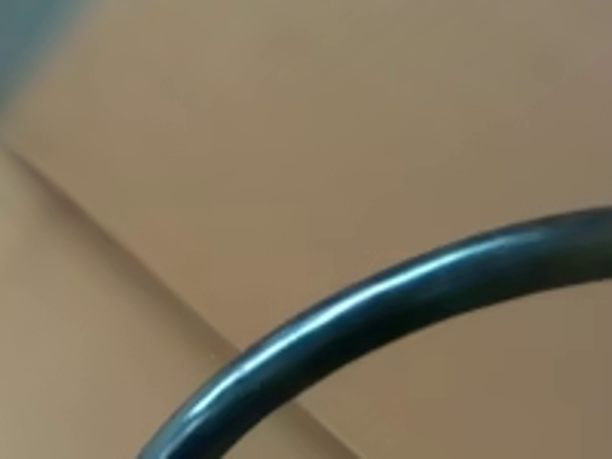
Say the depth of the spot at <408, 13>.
0.636m
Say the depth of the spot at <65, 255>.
1.101m
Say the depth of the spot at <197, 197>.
0.894m
